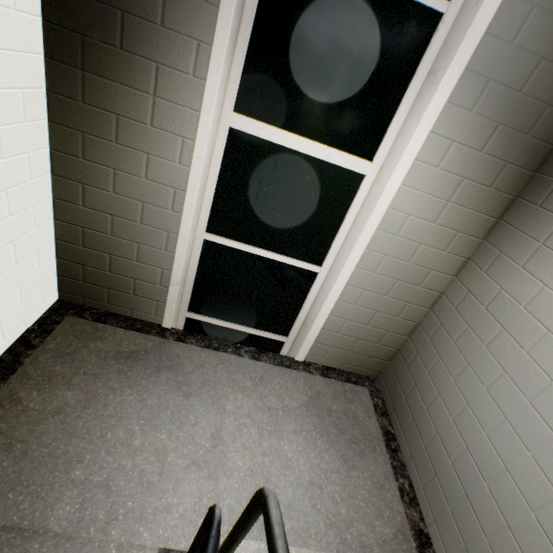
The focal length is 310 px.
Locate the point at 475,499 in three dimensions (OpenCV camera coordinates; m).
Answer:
(1.14, 1.28, 1.77)

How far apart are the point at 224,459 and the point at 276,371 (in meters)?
0.89

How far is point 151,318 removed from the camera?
8.73ft

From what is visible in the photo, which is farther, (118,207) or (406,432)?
(406,432)

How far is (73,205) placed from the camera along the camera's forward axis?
2.12 meters

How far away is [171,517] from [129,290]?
1.61 meters

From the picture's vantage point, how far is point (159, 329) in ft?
8.68

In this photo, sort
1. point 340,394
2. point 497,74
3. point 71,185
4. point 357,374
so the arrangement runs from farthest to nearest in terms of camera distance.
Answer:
1. point 357,374
2. point 340,394
3. point 71,185
4. point 497,74

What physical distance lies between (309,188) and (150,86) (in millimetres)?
1181

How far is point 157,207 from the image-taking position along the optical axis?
7.00ft

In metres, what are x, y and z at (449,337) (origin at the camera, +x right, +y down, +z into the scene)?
(1.28, 0.46, 2.30)

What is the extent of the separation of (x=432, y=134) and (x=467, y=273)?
1.06 meters

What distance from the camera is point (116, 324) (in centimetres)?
253

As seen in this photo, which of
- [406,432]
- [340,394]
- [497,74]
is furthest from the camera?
[340,394]

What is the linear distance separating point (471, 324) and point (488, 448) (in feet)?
2.50

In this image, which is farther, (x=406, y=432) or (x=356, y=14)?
(x=406, y=432)

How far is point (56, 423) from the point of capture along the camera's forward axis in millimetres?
1786

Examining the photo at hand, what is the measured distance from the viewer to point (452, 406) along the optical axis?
6.90ft

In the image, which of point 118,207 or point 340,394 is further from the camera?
point 340,394

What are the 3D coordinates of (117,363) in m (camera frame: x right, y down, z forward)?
(-1.18, 0.65, 2.24)

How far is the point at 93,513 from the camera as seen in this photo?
1516 mm

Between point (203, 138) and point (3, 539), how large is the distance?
7.37ft

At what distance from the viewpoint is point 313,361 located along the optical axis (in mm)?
2935
